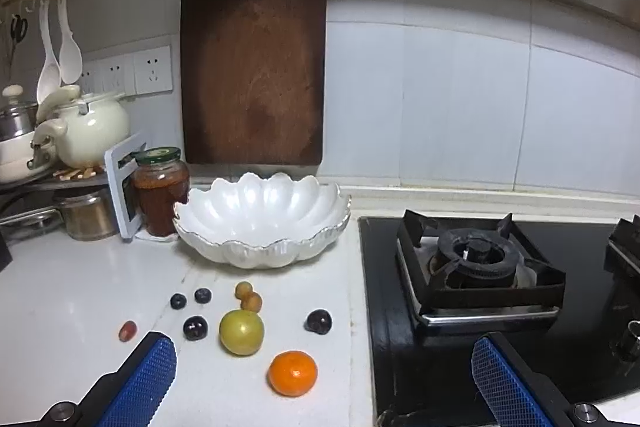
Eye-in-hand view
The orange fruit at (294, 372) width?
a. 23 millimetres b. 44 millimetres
b.

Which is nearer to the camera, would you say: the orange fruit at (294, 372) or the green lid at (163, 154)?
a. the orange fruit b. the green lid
a.

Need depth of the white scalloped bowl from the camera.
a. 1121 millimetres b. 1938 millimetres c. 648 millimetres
c.

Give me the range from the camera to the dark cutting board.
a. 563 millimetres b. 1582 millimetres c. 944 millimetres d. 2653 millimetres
a.

